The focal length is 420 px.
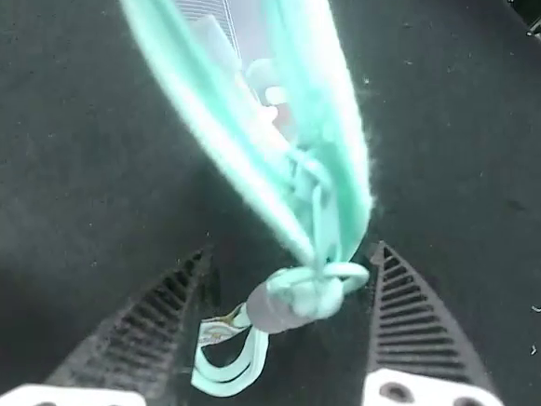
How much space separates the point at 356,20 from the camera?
13.80 inches

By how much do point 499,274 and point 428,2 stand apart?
0.24m

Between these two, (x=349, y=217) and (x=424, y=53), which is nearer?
(x=349, y=217)

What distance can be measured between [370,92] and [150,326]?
27.8cm

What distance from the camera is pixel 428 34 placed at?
1.193 ft

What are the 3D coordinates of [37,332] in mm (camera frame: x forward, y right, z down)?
(221, -123, 69)

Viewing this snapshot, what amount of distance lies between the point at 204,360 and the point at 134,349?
157 millimetres

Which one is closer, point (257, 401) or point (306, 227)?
point (306, 227)

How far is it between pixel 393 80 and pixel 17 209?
280 millimetres

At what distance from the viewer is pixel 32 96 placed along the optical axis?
0.868 feet

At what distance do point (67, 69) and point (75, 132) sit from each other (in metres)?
0.05

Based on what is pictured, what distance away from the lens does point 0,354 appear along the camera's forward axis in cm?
21.4

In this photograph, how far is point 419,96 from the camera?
337 millimetres

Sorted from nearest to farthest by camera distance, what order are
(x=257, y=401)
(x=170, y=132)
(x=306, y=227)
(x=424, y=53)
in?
(x=306, y=227) < (x=257, y=401) < (x=170, y=132) < (x=424, y=53)

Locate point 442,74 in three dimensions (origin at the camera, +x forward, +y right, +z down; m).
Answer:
(0.351, 0.141, -0.105)

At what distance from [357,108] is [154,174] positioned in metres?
0.16

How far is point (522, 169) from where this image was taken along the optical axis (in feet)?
1.10

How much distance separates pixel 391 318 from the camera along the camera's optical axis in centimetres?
9.6

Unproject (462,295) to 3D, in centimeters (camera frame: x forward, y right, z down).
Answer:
(28.5, 12.7, 6.1)

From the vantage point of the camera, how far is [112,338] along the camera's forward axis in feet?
0.30

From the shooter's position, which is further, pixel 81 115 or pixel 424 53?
pixel 424 53

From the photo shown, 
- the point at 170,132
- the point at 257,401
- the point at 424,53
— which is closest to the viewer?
the point at 257,401

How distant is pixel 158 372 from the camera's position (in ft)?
0.28
